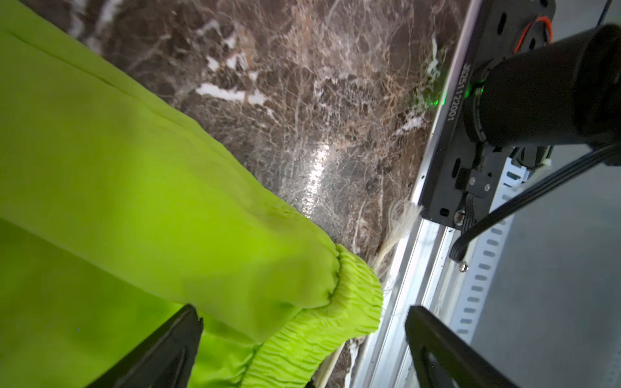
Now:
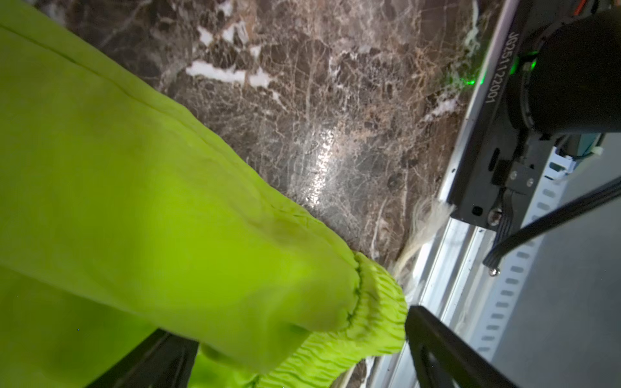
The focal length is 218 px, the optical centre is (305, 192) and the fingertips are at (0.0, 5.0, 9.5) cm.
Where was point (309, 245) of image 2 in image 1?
[296, 234]
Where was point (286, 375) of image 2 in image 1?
[276, 358]
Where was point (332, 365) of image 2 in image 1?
[318, 348]
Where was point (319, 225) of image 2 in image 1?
[306, 220]
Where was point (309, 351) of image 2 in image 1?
[297, 334]
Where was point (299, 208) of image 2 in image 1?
[289, 206]
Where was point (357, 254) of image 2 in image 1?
[338, 245]
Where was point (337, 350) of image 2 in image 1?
[322, 332]
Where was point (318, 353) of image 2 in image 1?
[304, 335]
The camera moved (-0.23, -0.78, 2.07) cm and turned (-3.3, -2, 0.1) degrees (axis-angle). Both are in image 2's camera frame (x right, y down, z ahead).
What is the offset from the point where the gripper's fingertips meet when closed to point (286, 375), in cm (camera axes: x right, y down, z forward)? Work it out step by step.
Same point in image 1: (276, 358)
Lens distortion: small
With the camera's turn undone = (276, 358) rotated by (3.3, 2, -0.1) degrees = (285, 338)
Shift in y = 338 − 375 = -37 px
Pixels from centre = 338 − 192 = 146 px
Depth = (focal length × move down − pixels from centre × move ahead) ÷ shift = (218 × (-0.78) − 146 × 2.07) ÷ (-37) = (-170.04 − 302.22) ÷ (-37) = -472.26 ÷ (-37) = 12.8 cm
Right of the camera ≈ -1.1 cm
Down from the camera ≈ 10.1 cm
From the fingertips = (right, down, depth) − fingertips = (-1.1, 10.1, 12.8) − (0.0, 5.0, 9.5) = (-1.1, 5.1, 3.3) cm
Is that point where the fingertips would close? no
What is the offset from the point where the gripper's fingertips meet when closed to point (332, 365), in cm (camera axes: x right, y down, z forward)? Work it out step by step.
Same point in image 1: (318, 348)
Lens distortion: small
With the camera's turn undone = (318, 348) rotated by (3.3, 2, -0.1) degrees = (325, 330)
Shift in y = 330 − 365 = -35 px
Pixels from centre = 330 − 192 = 138 px
Depth = (focal length × move down − pixels from centre × move ahead) ÷ shift = (218 × (-0.78) − 138 × 2.07) ÷ (-35) = (-170.04 − 285.66) ÷ (-35) = -455.7 ÷ (-35) = 13.0 cm
Right of the camera ≈ 1.6 cm
Down from the camera ≈ 9.7 cm
From the fingertips = (right, down, depth) − fingertips = (1.6, 9.7, 13.0) − (0.0, 5.0, 9.5) = (1.6, 4.7, 3.5) cm
Is that point where the fingertips would close? no
